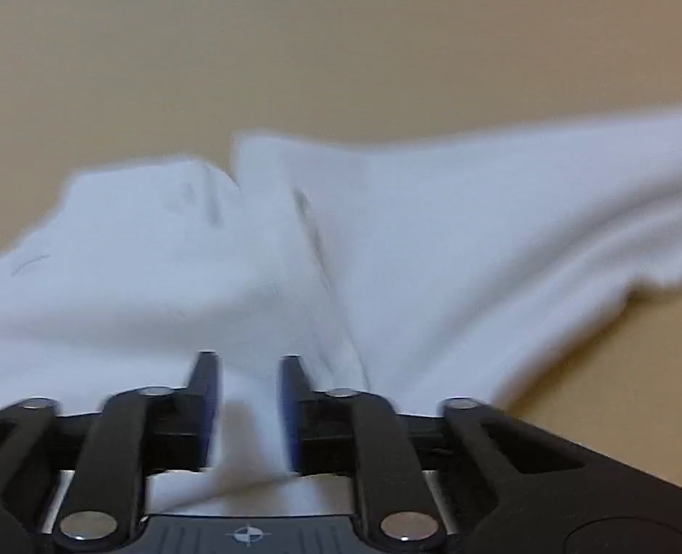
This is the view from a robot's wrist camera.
Operator: How far off is the surface at (303,98) from whoever took this picture in centimeters? Tell me briefly.
Robot: 33.3 cm.
Operator: How far off is the surface at (506,90) from whoever took this picture in centimeters? Tell me briefly.
Robot: 29.9 cm.
Operator: How far off is the surface at (615,359) from whoever took this picture in centimeters? Tell me briefly.
Robot: 18.1 cm.
Operator: How far off is the surface at (63,223) from whoever took this picture in centimeters? Tell me briefly.
Robot: 27.3 cm.
Operator: How far off is the surface at (193,164) from whoever took this picture in centimeters? Tell me briefly.
Robot: 27.8 cm.
Operator: How far off is the surface at (54,70) from whoever took this picture in centimeters? Tell me briefly.
Robot: 48.1 cm.
Operator: How far off is the surface at (67,101) from the surface at (193,164) in centimeters? Tell me briefly.
Robot: 23.1 cm or so.
